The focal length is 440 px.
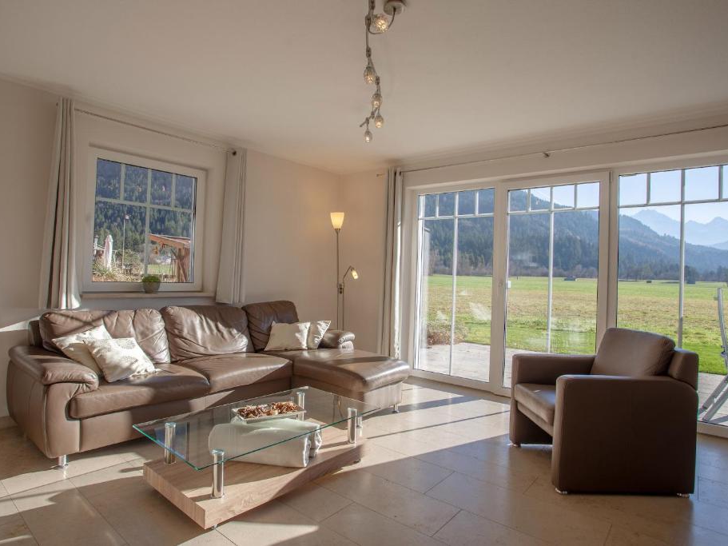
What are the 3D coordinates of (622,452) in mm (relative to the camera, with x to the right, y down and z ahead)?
(1499, 1041, 2624)

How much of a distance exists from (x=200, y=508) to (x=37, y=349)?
2003 millimetres

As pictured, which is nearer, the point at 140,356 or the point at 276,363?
the point at 140,356

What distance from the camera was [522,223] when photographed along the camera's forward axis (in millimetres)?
4665

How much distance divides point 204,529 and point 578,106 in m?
3.86

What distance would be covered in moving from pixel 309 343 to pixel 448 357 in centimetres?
169

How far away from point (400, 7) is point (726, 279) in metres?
3.40

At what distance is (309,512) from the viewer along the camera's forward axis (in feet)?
7.41

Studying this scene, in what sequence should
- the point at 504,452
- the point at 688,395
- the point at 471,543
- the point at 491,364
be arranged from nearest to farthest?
the point at 471,543, the point at 688,395, the point at 504,452, the point at 491,364

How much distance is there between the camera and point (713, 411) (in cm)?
370

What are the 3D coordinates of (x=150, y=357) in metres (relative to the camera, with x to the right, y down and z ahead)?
(-1.76, 0.70, 3.60)

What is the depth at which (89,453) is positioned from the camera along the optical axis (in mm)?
2860

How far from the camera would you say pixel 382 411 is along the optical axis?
3.96 m

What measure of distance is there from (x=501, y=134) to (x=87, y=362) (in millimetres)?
4007

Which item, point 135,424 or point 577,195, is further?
point 577,195

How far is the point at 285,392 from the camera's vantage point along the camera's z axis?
3239 mm

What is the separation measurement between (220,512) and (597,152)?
162 inches

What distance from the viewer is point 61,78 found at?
3.22 m

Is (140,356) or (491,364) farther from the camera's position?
(491,364)

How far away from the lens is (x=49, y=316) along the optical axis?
10.4 feet

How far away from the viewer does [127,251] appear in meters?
4.03

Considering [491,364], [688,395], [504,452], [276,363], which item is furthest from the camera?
[491,364]

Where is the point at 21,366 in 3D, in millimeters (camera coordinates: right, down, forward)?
(-2255, 617, 2847)
